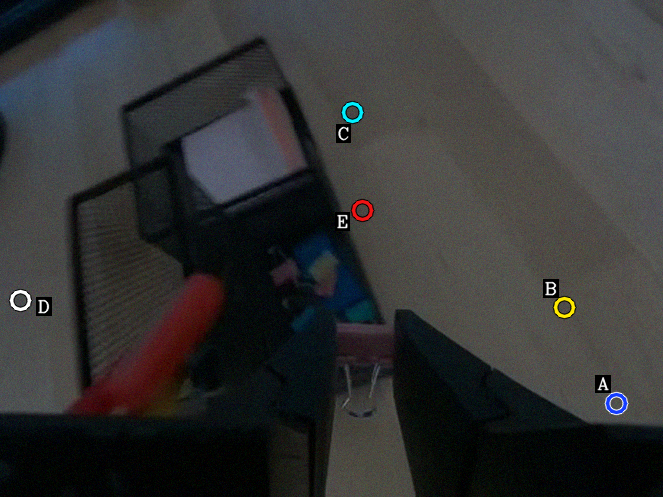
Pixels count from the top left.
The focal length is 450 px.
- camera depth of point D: 31.0 cm
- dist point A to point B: 4.8 cm
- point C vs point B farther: point C
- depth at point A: 20.4 cm
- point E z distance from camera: 27.1 cm
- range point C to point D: 26.9 cm
